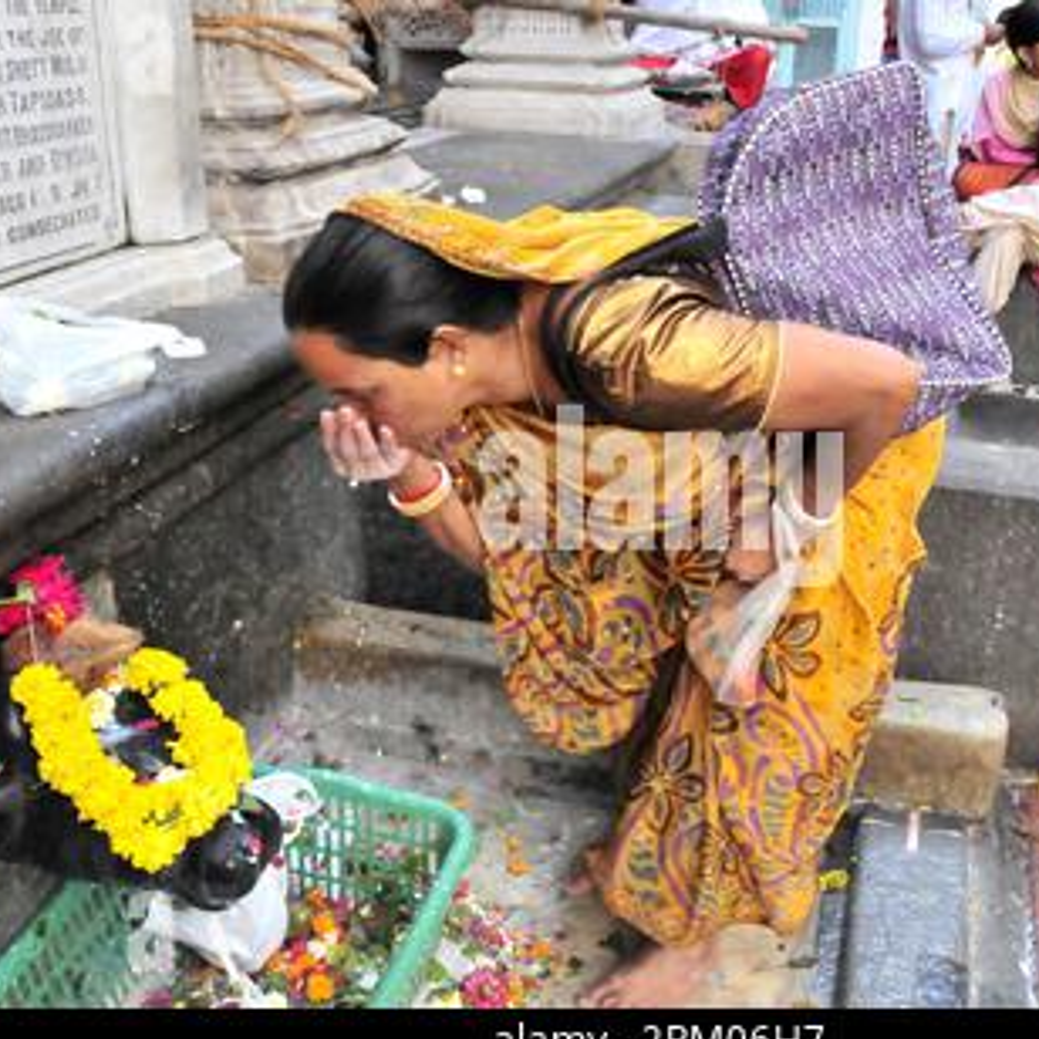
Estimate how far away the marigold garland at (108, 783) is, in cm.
165.5
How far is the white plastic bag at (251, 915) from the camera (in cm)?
194.6
